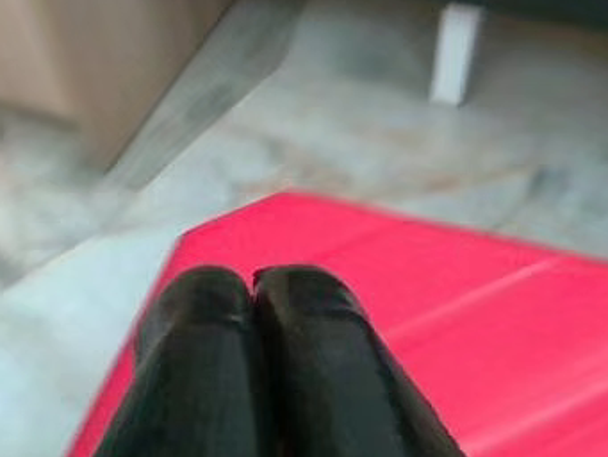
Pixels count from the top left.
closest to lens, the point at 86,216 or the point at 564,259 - The point at 564,259
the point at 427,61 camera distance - 99.8 centimeters
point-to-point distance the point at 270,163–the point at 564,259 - 64.5 centimeters
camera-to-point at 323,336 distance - 7.2 centimeters
